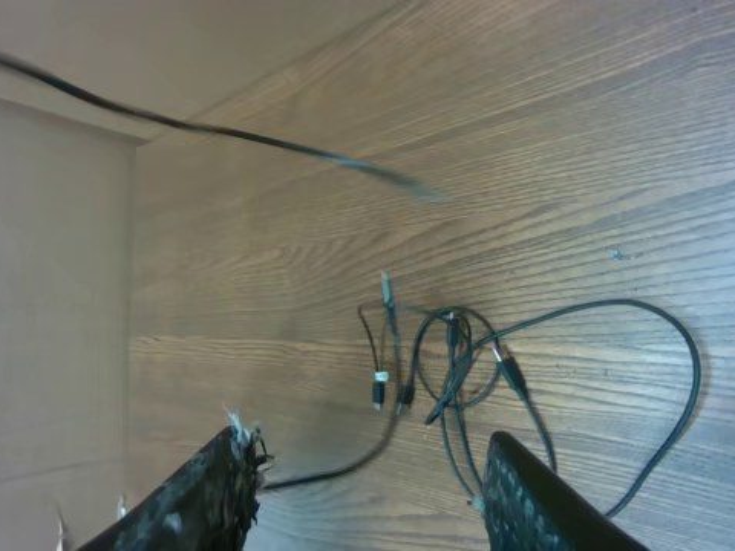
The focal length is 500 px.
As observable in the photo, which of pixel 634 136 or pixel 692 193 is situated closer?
pixel 692 193

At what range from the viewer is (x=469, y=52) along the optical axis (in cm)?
48.6

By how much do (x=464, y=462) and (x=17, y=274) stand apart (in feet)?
2.64

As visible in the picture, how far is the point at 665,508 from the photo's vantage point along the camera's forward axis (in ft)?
1.15

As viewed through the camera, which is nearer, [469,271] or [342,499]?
[469,271]

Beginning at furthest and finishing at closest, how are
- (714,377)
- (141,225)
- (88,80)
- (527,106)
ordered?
1. (141,225)
2. (88,80)
3. (527,106)
4. (714,377)

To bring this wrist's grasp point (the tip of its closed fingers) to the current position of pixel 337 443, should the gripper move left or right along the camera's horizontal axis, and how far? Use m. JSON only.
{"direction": "left", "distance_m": 0.036}

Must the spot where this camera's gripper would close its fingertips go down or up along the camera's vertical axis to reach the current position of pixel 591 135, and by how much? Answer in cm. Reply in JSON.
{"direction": "up", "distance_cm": 14.9}

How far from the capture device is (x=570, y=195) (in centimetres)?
41.1

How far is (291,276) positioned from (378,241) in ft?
0.51

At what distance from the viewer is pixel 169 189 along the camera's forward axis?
897 millimetres

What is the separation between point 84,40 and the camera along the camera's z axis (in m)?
0.64

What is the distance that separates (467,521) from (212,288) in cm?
50.9

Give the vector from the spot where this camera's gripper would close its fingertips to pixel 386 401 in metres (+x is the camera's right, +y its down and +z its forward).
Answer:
(0.019, 0.100, 0.435)

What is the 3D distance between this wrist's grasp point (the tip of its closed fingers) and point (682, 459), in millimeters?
349

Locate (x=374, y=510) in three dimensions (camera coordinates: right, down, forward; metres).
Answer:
(0.008, 0.252, 0.533)

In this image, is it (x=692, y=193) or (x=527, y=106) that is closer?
(x=692, y=193)

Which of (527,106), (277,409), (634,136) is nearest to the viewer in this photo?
(634,136)

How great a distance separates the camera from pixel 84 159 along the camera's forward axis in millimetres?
937

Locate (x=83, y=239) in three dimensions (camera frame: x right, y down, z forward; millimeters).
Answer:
(-528, -67, 929)

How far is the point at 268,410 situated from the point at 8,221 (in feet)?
1.89

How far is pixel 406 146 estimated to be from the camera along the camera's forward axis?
0.53 m

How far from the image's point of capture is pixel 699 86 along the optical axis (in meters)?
0.35

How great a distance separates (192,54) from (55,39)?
6.46 inches

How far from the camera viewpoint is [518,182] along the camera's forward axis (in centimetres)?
44.3

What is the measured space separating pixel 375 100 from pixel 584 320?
335 millimetres

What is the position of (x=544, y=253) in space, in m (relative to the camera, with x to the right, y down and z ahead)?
(0.152, -0.019, 0.423)
